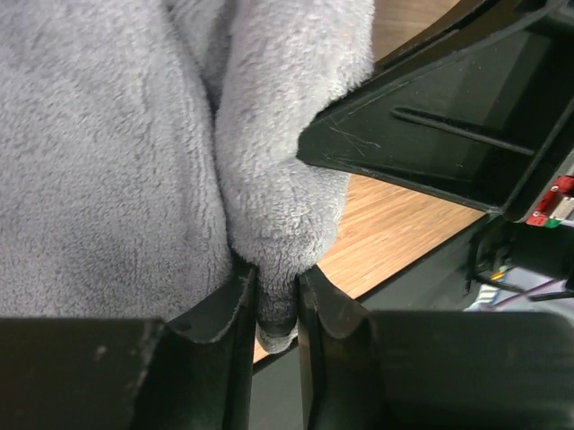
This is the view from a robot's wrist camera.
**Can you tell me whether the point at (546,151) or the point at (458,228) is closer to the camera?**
The point at (546,151).

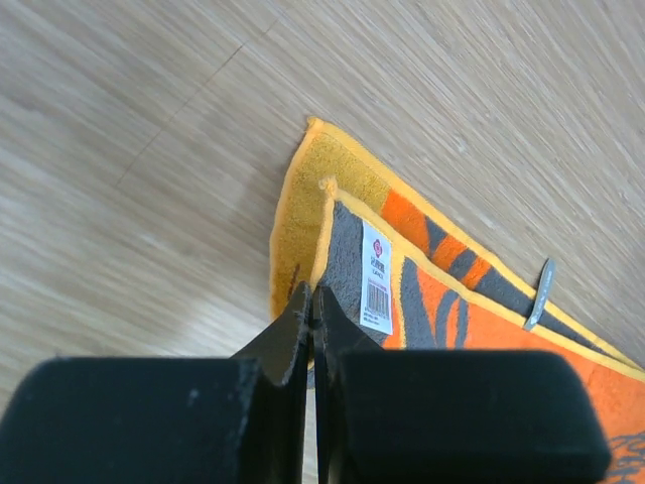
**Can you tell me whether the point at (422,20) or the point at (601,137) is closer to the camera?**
The point at (422,20).

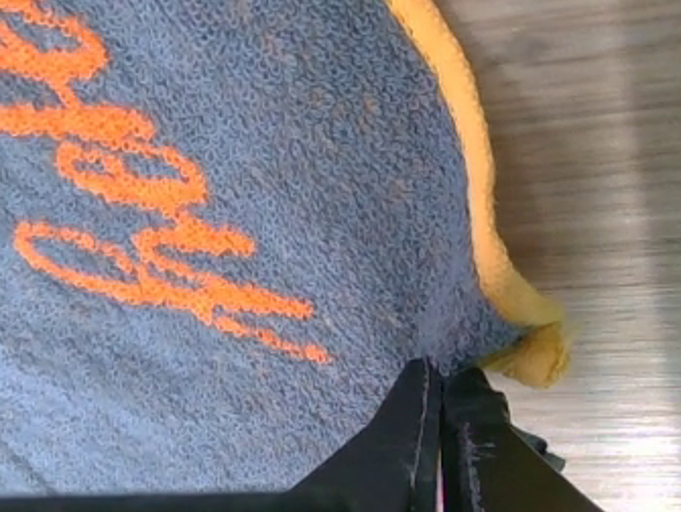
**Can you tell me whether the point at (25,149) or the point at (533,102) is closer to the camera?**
The point at (533,102).

